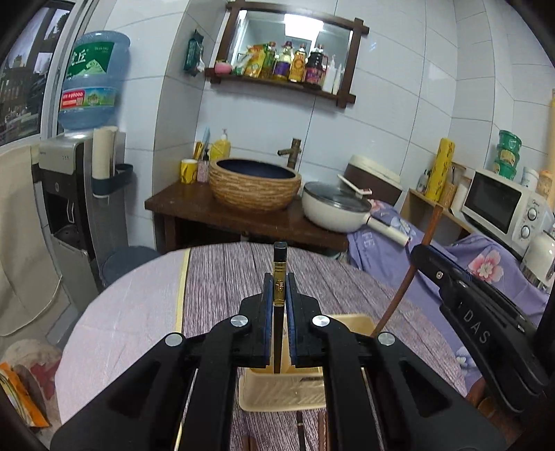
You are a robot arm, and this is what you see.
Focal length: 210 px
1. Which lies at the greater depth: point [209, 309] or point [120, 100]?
point [120, 100]
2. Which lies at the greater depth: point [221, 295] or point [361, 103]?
point [361, 103]
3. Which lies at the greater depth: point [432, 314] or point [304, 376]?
point [432, 314]
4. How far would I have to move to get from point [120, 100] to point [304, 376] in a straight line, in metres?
1.024
